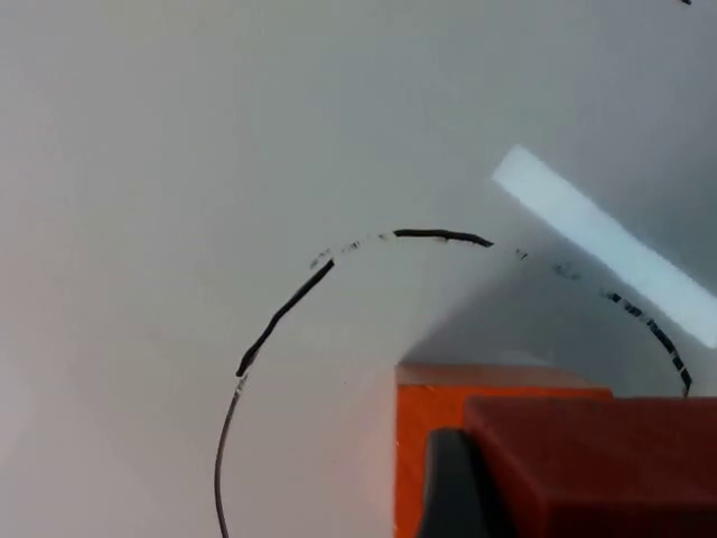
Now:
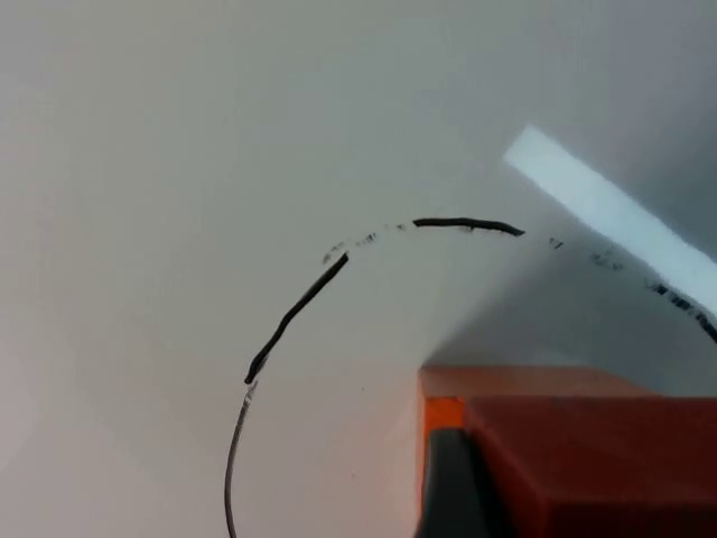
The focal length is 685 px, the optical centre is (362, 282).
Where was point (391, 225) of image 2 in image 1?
[374, 235]
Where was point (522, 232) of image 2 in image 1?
[491, 243]
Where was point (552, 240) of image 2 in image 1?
[518, 251]
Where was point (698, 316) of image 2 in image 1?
[649, 322]
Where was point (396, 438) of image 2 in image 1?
[373, 429]
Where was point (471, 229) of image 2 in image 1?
[446, 239]
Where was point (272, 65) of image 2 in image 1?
[269, 87]
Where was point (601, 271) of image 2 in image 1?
[562, 280]
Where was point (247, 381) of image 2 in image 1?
[238, 374]
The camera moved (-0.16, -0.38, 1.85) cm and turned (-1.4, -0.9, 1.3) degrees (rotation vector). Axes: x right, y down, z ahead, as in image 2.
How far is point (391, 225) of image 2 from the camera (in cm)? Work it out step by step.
Match in image 1: (374, 235)
Lens distortion: small
With the camera's turn undone = (374, 235) rotated by (1.4, 0.9, -1.3) degrees = (384, 218)
Shift in x = 384 - 391 = -7 px, too small to triangulate
Depth ≈ 19.1 cm
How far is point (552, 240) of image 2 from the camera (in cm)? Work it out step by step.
Match in image 1: (518, 251)
Lens distortion: small
With the camera's turn undone = (518, 251) rotated by (1.4, 0.9, -1.3) degrees = (529, 230)
Shift in x = 529 - 552 = -23 px
Pixels from centre = 529 - 362 = 167 px
Depth = (focal length * move right - pixels from centre * move ahead) / shift = (685 * (-0.16) - 167 * 1.85) / (-23) = (-109.6 - 308.95) / (-23) = -418.55 / (-23) = 18.2 cm
